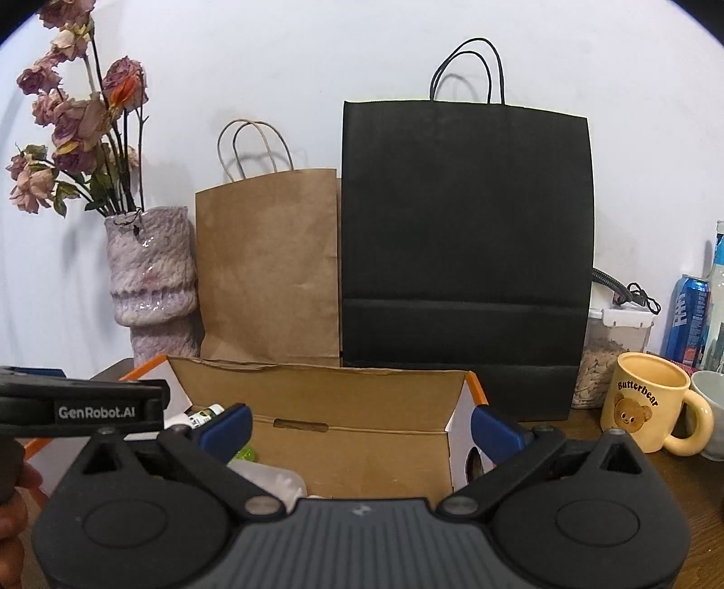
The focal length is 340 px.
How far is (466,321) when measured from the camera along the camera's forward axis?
313mm

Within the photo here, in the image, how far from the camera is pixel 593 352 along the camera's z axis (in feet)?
1.030

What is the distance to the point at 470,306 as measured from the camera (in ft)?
1.013

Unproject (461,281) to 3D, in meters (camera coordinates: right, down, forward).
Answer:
(0.092, -0.042, 0.304)

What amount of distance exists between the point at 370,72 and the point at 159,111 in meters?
0.349

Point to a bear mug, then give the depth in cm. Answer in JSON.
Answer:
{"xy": [647, 403], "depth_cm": 22.9}

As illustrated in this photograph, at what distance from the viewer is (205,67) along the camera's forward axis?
362 mm

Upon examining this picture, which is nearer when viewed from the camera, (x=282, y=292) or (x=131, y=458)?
(x=131, y=458)

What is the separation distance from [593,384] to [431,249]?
0.246 metres

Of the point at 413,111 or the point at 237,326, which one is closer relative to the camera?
the point at 413,111

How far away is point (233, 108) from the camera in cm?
38.2

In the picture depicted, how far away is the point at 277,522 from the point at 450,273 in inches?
11.17

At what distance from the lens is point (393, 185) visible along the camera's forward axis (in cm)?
29.1

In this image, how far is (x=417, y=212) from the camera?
0.965ft

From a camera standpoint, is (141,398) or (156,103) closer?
(141,398)

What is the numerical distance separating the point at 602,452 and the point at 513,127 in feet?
0.990

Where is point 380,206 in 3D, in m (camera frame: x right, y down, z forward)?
(0.016, -0.111, 0.298)

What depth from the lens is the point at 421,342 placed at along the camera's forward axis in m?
0.326
